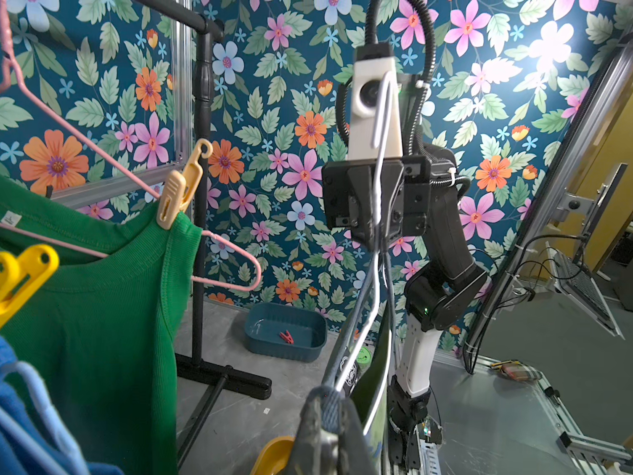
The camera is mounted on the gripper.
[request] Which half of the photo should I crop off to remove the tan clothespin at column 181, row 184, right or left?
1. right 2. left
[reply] 2.
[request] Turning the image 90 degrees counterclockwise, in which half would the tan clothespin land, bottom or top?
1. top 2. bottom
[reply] 2.
